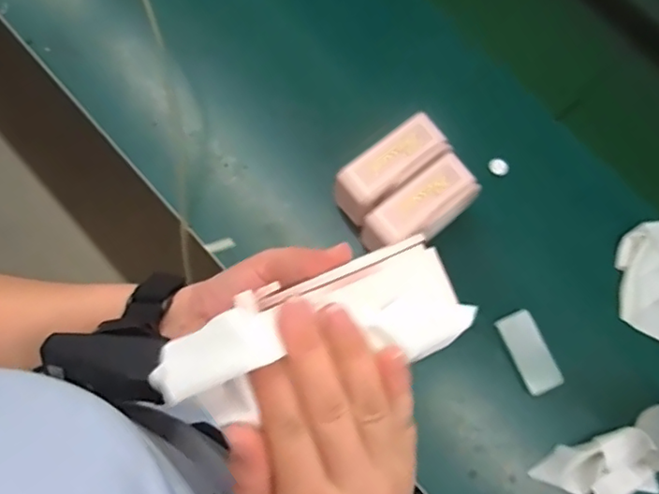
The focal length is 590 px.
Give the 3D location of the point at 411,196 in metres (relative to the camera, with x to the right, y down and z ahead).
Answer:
(0.088, -0.054, 0.624)

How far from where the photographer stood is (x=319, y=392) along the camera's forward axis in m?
0.250

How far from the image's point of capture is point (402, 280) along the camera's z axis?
0.904 ft

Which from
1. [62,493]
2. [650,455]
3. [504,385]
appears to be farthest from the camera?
[504,385]

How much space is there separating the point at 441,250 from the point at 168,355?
20.91 inches

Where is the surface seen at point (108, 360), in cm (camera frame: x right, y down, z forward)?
(-11.8, 6.1, 32.4)

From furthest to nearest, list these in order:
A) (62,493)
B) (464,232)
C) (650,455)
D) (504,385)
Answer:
1. (464,232)
2. (504,385)
3. (650,455)
4. (62,493)

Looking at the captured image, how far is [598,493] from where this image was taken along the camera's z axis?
0.603 meters

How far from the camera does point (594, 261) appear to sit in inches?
27.53

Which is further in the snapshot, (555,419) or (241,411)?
(555,419)

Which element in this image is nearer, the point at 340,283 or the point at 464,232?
the point at 340,283

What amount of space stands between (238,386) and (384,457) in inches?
2.80

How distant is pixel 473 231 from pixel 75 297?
50.5cm

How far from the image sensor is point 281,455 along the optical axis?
0.250 meters

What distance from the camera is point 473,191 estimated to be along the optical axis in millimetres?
627

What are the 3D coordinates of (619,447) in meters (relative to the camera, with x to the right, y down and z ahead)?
(0.310, 0.215, 0.601)

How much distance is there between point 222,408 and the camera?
0.254m

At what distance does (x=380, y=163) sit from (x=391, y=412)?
1.323 ft

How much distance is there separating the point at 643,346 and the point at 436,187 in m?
0.306

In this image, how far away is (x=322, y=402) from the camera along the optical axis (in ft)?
0.819

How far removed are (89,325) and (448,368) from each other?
455 mm

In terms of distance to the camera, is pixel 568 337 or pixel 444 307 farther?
pixel 568 337

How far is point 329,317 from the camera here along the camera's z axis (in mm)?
256
